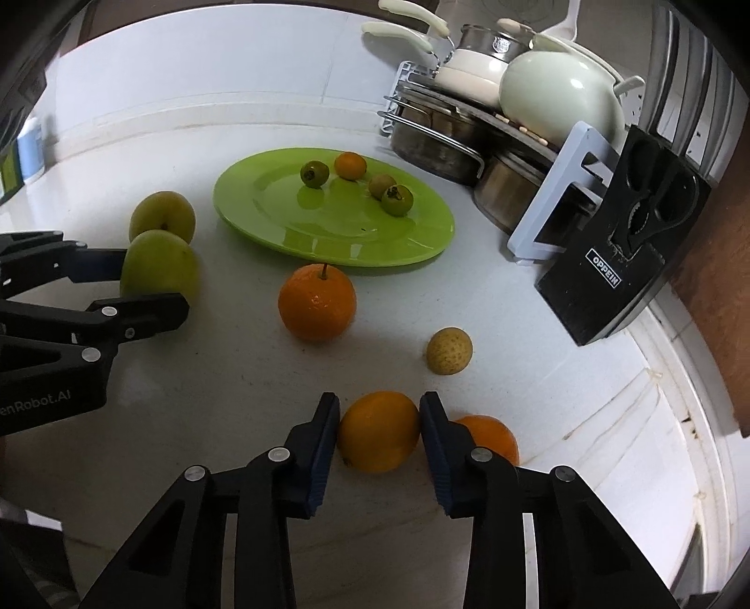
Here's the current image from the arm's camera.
Operator: Does the small fruit at x=449, y=350 appear to the left or to the right of the pale round fruit at x=160, y=263 in the frame?
(A) left
(B) right
Robot: B
Operator: Is the small fruit at x=449, y=350 under 6 cm across?
(A) Yes
(B) No
Robot: A
Operator: If the orange at x=378, y=430 were picked up and set down at the pale round fruit at x=160, y=263, which way would it have moved across the image: left or right?
(A) right
(B) left
Robot: B
Operator: To get the pale round fruit at x=160, y=263 to the orange at x=378, y=430, which way does it have to go in the frame: down or up?
(A) up
(B) down
Robot: B
Operator: The small fruit at x=449, y=350 stays put while the orange at x=378, y=430 is moved to it. Is that move closer to the camera or farther from the camera?
(A) closer
(B) farther
Robot: B
